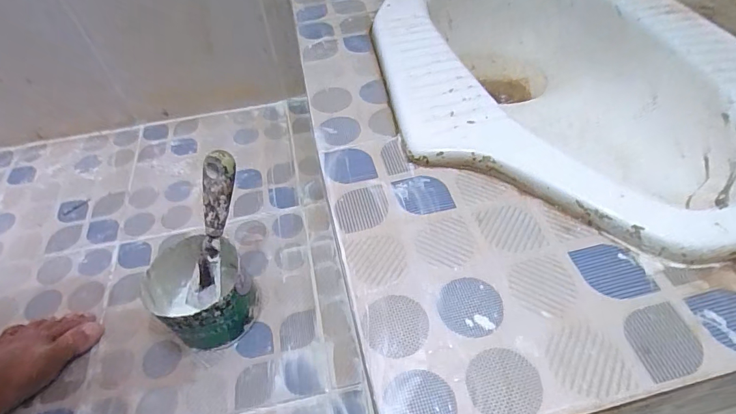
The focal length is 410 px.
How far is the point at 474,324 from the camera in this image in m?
0.26

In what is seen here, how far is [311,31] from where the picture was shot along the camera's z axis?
529 millimetres

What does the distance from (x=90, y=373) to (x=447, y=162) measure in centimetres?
44.3

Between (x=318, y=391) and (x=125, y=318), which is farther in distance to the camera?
(x=125, y=318)

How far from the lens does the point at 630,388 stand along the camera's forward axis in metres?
0.23

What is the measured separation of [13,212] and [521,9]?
0.80 meters

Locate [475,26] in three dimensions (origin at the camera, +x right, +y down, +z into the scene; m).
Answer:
(0.152, -0.254, 0.575)

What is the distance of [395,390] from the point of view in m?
0.23

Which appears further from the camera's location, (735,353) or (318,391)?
(318,391)

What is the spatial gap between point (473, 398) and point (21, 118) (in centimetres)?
82.2

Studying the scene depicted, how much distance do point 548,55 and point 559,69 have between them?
28 millimetres

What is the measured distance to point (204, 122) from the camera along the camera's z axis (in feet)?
2.41

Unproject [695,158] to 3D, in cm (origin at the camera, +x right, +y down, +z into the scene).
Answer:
(28.3, -4.2, 35.4)

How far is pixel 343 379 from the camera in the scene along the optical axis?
1.403 feet

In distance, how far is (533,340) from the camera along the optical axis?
0.25 meters

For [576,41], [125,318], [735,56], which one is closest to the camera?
[735,56]

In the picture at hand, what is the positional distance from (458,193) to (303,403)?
26.8 cm

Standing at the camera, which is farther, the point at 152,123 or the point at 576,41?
the point at 152,123

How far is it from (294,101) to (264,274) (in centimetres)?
35.0

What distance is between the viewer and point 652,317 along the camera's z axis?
0.827 ft

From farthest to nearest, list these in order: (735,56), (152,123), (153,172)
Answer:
(152,123) → (153,172) → (735,56)

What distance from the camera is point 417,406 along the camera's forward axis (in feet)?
0.75

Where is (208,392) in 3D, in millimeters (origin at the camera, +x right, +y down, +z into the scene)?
(-168, 195, 430)
